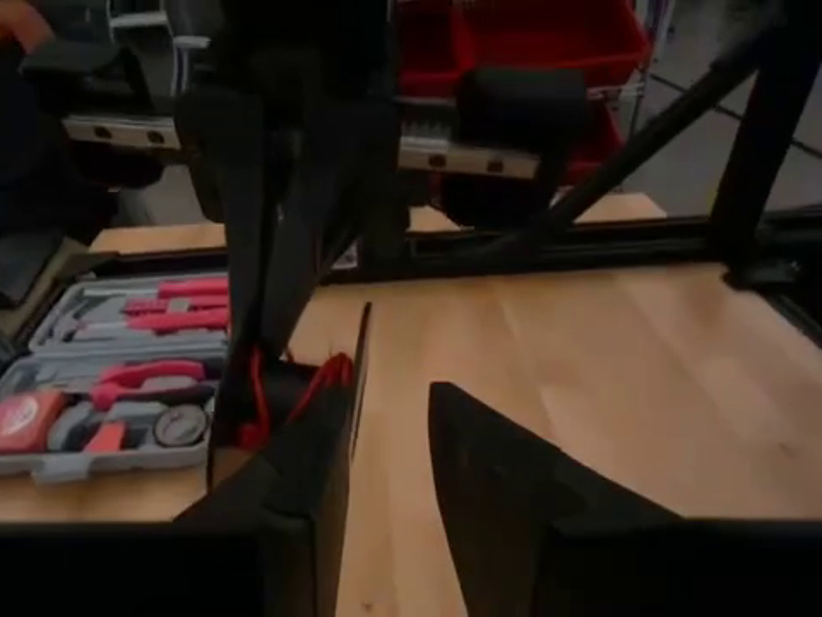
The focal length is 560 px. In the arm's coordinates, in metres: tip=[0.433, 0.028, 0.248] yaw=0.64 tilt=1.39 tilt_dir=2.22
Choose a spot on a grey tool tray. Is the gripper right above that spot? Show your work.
Grey tool tray: pixel (91, 386)
Going straight down, the gripper lands: below the picture
Gap right in the picture ≈ -0.242 m
Gap up in the picture ≈ 0.293 m
Picture right, in the arm's axes = (cos(yaw), sin(yaw)) = (cos(0.64), sin(0.64)) = (0.802, 0.597)
Picture up, in the arm's axes = (-sin(yaw), cos(yaw)) = (-0.597, 0.802)
Move = gap right · picture right + gap up · picture up = -0.242 · (0.802, 0.597) + 0.293 · (-0.597, 0.802) = (-0.369, 0.091) m
New position = tip + move = (0.433, 0.028) + (-0.369, 0.091) = (0.064, 0.119) m
Length of the move = √((-0.369)² + 0.091²) = 0.380 m
Lined up (within 0.02 m)? 0.380 ≥ 0.02, so no
